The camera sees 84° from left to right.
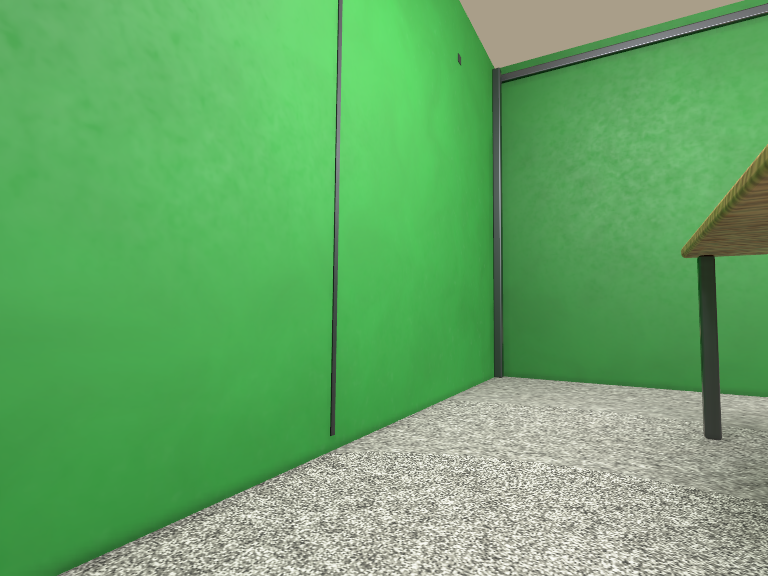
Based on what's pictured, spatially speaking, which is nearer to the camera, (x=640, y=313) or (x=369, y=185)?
(x=369, y=185)

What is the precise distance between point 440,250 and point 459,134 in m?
0.793

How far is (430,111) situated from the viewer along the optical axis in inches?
84.36

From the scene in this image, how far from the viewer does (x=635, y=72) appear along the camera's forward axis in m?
2.812

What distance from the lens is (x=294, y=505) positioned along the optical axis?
38.33 inches

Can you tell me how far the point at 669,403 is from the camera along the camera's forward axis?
218.8 cm

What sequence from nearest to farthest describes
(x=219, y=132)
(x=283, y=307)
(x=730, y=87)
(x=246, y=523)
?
(x=246, y=523)
(x=219, y=132)
(x=283, y=307)
(x=730, y=87)

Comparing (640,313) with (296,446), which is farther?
(640,313)

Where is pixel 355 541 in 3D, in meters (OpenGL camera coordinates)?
(-0.055, -0.491, -0.821)

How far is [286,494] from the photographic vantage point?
1.032 metres

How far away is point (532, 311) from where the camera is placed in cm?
304.1

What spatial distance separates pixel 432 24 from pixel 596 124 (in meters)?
1.423

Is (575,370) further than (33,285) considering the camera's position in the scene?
Yes

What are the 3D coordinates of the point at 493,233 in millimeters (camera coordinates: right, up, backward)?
(804, 400, -3115)

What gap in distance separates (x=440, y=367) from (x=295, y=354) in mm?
1121

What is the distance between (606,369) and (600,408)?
33.43 inches

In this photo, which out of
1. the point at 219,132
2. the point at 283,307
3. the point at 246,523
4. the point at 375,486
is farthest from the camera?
the point at 283,307

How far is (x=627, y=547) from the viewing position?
810mm

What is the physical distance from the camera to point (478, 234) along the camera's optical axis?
9.213 ft

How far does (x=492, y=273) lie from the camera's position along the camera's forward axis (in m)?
3.086

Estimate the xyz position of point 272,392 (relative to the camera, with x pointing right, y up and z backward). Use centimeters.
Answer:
(-30.0, -28.1, -114.3)

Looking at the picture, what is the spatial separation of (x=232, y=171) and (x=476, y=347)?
6.702 ft

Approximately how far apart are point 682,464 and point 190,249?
149.8 centimetres
